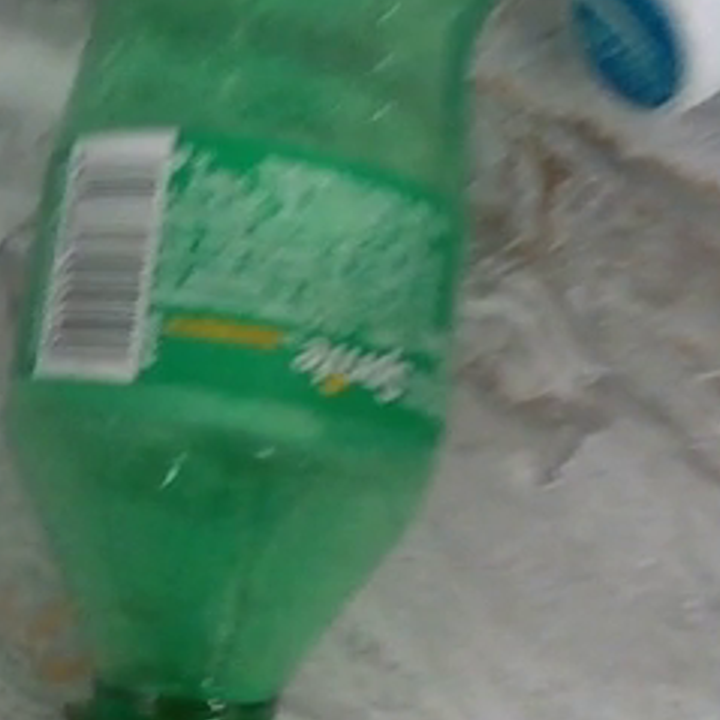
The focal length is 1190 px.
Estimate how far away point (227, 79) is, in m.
0.146
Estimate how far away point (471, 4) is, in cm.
17.2
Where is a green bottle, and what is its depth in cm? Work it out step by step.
Pixel: (233, 350)
Edges: (33, 254), (453, 316)
Size in pixels = sqrt((453 - 33)**2 + (316 - 254)**2) = 425 px
True size ~ 5.5 cm
Depth = focal length * true size / size in pixels = 1190 * 5.5 / 425 = 15.4 cm
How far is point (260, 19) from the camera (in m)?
0.150
